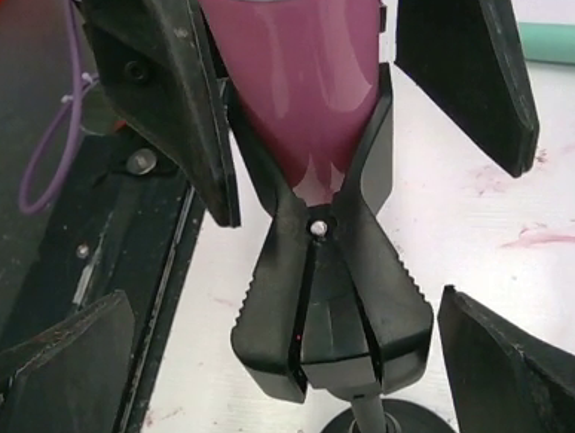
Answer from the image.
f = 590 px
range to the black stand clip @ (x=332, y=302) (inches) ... 4.6
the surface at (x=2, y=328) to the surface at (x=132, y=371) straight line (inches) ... 5.1
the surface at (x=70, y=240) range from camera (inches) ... 20.9
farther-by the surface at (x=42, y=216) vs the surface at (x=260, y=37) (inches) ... 17.5
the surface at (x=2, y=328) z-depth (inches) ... 19.4
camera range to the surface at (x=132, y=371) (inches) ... 17.7
